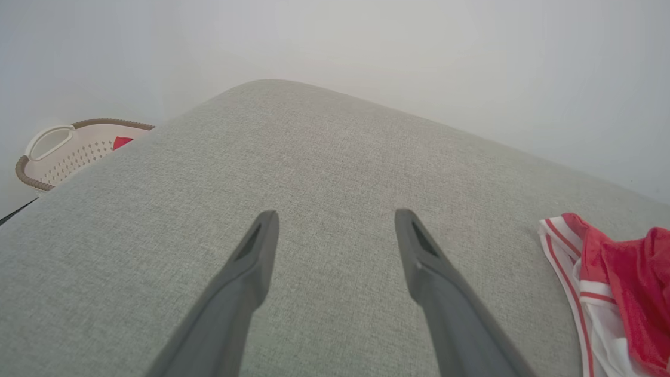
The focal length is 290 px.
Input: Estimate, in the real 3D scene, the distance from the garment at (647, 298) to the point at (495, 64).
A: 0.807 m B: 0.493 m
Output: B
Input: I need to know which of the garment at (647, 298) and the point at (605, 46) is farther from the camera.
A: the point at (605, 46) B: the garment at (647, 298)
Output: A
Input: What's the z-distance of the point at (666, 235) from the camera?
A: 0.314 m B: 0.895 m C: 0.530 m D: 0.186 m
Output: D
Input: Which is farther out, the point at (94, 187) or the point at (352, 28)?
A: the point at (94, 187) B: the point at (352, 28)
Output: B
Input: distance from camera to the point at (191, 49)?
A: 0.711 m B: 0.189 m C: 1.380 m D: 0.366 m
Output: A
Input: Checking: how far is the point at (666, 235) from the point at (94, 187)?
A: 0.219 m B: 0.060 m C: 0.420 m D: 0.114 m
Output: C
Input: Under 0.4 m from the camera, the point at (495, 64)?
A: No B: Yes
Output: A
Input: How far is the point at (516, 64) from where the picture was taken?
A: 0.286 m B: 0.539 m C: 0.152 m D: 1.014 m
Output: B
